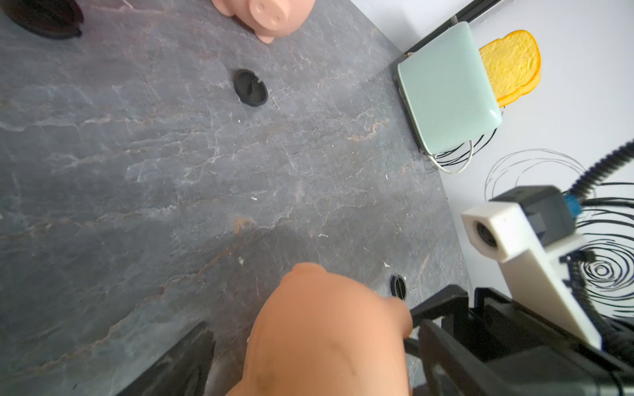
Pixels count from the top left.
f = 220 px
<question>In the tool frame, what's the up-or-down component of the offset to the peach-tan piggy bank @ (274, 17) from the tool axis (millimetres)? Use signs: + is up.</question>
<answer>137</answer>
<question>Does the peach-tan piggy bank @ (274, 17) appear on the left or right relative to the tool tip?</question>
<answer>left</answer>
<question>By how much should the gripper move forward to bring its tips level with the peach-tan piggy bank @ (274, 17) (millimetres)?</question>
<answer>194</answer>
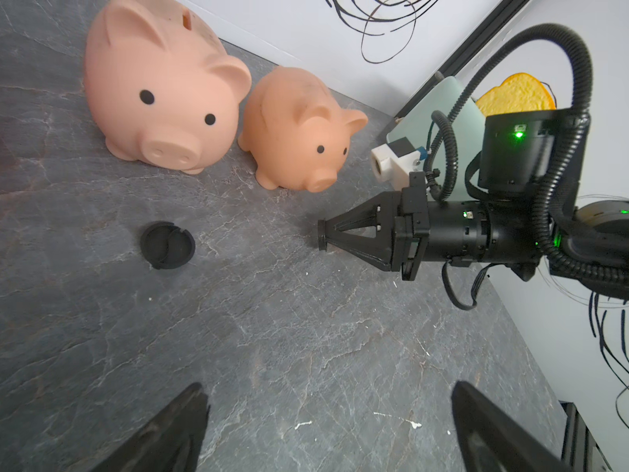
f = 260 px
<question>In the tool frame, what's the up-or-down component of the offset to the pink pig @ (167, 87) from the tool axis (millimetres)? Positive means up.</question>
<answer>93</answer>
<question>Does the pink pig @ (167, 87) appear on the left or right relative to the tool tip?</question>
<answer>left</answer>
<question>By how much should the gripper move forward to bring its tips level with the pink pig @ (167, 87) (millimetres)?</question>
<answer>123</answer>
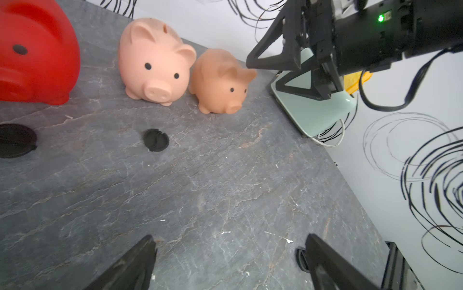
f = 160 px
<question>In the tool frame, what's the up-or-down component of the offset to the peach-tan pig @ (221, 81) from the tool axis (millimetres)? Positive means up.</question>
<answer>56</answer>
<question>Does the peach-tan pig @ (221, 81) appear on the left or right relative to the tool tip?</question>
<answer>left</answer>
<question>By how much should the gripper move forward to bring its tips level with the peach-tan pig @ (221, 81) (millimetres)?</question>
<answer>233</answer>
